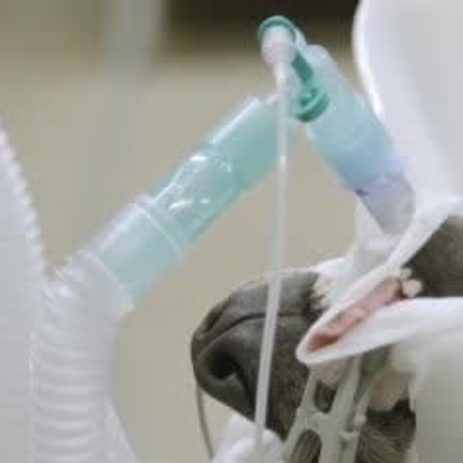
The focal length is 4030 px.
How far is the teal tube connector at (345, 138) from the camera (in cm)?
150.2
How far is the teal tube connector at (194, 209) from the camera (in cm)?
144.3
